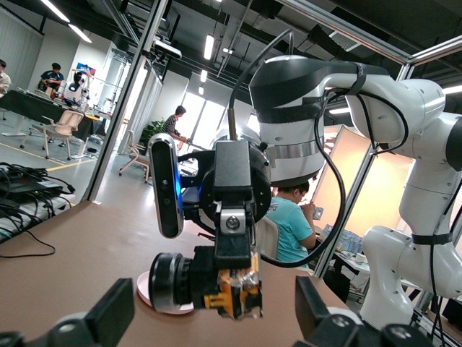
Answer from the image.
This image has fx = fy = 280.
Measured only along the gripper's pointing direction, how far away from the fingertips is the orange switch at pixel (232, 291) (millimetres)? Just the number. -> 33
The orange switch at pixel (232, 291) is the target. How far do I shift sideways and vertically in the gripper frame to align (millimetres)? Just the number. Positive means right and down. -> +10, +23
